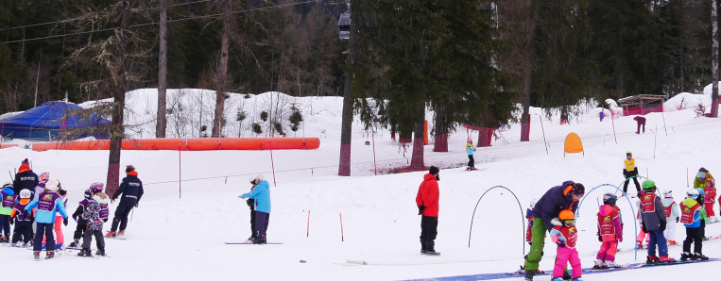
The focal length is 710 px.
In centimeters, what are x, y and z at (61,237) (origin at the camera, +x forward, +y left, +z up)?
(1487, 602, -196)

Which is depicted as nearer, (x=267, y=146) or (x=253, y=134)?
(x=267, y=146)

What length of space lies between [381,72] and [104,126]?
33.2 feet

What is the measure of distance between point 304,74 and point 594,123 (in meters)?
32.1

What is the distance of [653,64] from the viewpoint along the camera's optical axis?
61.1 m

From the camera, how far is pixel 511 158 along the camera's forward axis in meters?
30.3

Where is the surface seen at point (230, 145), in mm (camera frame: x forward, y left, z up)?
(36380, 6524, -265)

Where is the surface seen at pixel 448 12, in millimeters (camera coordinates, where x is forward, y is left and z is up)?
(27430, -3426, 4974)

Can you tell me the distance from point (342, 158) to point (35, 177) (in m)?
13.4

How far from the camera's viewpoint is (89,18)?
24533 mm

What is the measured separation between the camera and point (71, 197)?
2510cm

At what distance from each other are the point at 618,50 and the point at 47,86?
5042cm

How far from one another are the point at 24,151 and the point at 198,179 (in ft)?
38.0

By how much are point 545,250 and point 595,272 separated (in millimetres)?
3207

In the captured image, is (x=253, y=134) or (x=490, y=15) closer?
(x=490, y=15)

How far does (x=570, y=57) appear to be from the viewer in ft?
123

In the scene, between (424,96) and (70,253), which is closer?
(70,253)

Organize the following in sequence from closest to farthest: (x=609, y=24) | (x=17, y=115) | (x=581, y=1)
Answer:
(x=581, y=1)
(x=17, y=115)
(x=609, y=24)

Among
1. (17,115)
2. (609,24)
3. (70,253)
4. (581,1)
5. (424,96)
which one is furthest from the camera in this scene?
(609,24)

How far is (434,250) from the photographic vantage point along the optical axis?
1441 cm

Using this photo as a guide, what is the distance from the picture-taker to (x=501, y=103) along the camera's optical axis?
94.0ft

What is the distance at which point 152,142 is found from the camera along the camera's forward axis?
35312mm

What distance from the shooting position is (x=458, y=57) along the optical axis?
27639 millimetres
